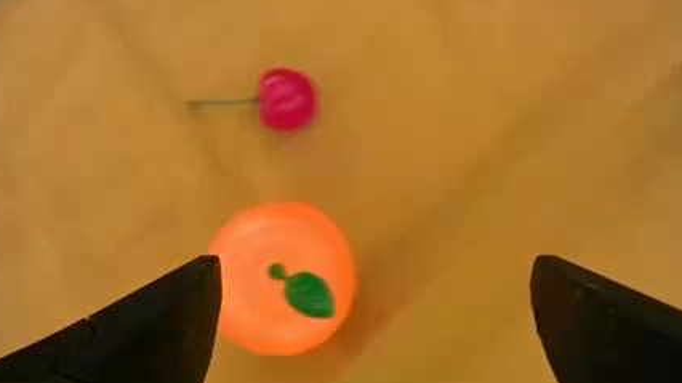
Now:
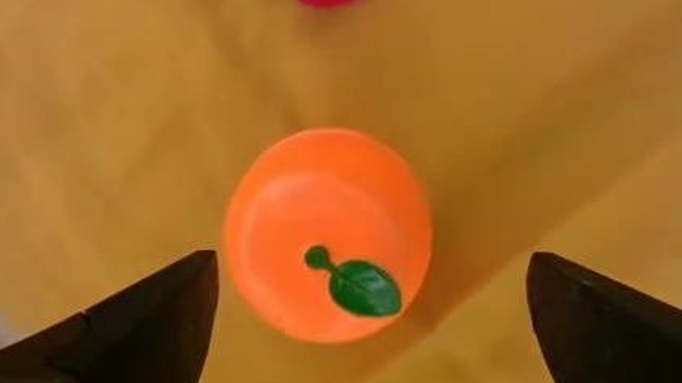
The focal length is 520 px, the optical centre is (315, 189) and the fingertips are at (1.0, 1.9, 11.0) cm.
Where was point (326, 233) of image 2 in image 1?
[283, 255]
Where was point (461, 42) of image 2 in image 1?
[375, 158]
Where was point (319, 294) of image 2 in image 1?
[277, 298]
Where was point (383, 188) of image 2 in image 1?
[324, 229]
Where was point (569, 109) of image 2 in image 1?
[448, 202]
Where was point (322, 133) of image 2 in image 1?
[279, 201]
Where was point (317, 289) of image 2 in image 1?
[275, 294]
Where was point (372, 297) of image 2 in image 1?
[316, 301]
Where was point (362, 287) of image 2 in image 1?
[309, 292]
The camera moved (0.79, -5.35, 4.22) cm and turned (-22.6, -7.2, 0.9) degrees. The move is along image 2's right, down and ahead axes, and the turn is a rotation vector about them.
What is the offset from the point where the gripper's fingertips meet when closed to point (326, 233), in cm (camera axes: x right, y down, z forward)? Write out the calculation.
Same point in image 1: (283, 255)
Lens distortion: small
Without the rotation = (283, 255) rotated by (22.6, 7.2, -0.9) degrees = (349, 46)
Parallax in y = 46 - 233 = -187 px
Pixels from centre = 46 - 189 = -143 px
Depth = (focal length × move down - pixels from centre × move ahead) / parallax = (520 × (-5.35) - (-143) × 4.22) / (-187) = (-2782 - (-603.46)) / (-187) = -2178.54 / (-187) = 11.6 cm
Right of the camera = (x - centre x) × depth / focal length = (326 - 315) × 11.6 / 520 = 0.2 cm
Down from the camera = (y - centre y) × depth / focal length = (233 - 189) × 11.6 / 520 = 1.0 cm
Offset = (right, down, depth) - fingertips = (0.2, 1.0, 11.6) - (1.0, 1.9, 11.0) = (-0.8, -0.9, 0.6) cm
Between the fingers? maybe
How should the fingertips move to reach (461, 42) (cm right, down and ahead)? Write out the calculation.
Same point in image 1: (375, 158)
Lens distortion: small
Without the rotation = (375, 158) rotated by (22.6, 7.2, -0.9) degrees = (452, -70)
Parallax in y = -70 - 42 = -112 px
Pixels from centre = -70 - 189 = -259 px
Depth = (focal length × move down - pixels from centre × move ahead) / parallax = (520 × (-5.35) - (-259) × 4.22) / (-112) = (-2782 - (-1092.98)) / (-112) = -1689.02 / (-112) = 15.1 cm
Right of the camera = (x - centre x) × depth / focal length = (461 - 315) × 15.1 / 520 = 4.2 cm
Down from the camera = (y - centre y) × depth / focal length = (42 - 189) × 15.1 / 520 = -4.3 cm
Offset = (right, down, depth) - fingertips = (4.2, -4.3, 15.1) - (1.0, 1.9, 11.0) = (3.2, -6.2, 4.1) cm
Between the fingers? no
